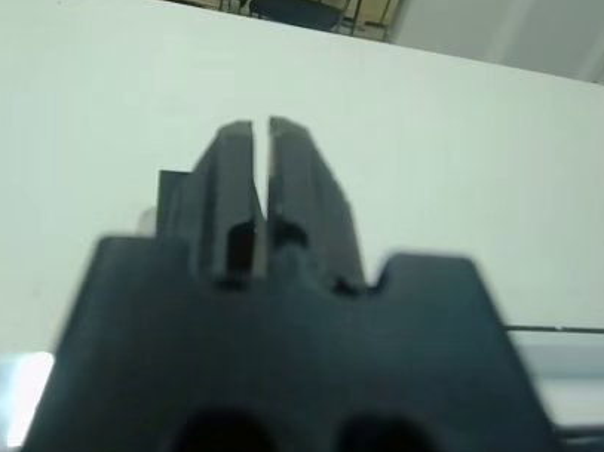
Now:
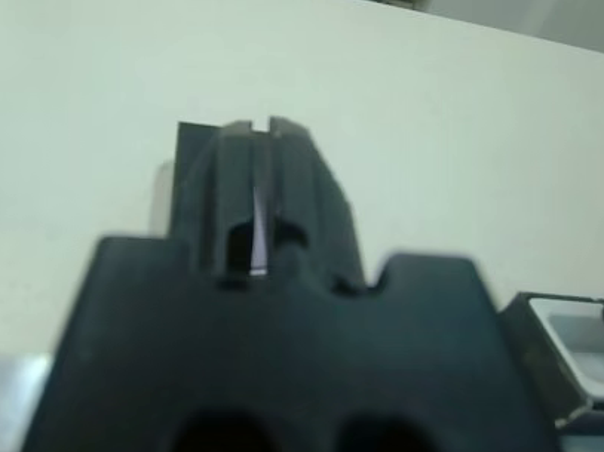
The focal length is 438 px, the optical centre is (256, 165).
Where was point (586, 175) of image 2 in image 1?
[551, 201]
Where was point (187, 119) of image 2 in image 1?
[168, 166]
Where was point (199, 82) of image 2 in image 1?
[178, 124]
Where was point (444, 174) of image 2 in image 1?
[416, 206]
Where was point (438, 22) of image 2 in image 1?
[410, 54]
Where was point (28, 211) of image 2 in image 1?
[12, 265]
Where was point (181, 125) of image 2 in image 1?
[162, 173]
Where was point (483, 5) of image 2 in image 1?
[451, 29]
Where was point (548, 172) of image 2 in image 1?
[514, 200]
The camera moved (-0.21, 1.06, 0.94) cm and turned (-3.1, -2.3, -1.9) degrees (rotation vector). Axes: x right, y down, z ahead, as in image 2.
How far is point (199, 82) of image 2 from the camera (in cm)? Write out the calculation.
Same point in image 1: (178, 124)
Lens distortion: small
With the camera's turn undone = (178, 124) rotated by (3.1, 2.3, 1.9) degrees = (197, 98)
Disparity in y = 98 − 82 = 16 px
Pixels from centre = 98 − 165 = -67 px
Depth = (focal length × move down − pixels from centre × move ahead) / disparity = (438 × 1.06 − (-67) × 0.94) / 16 = (464.28 − (-62.98)) / 16 = 527.26 / 16 = 33.0 cm
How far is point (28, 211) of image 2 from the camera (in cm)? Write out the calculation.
Same point in image 1: (12, 265)
Lens distortion: small
With the camera's turn undone = (12, 265) rotated by (3.1, 2.3, 1.9) degrees = (34, 231)
Disparity in y = 231 − 211 = 20 px
Pixels from centre = 231 − 165 = 66 px
Depth = (focal length × move down − pixels from centre × move ahead) / disparity = (438 × 1.06 − 66 × 0.94) / 20 = (464.28 − 62.04) / 20 = 402.24 / 20 = 20.1 cm
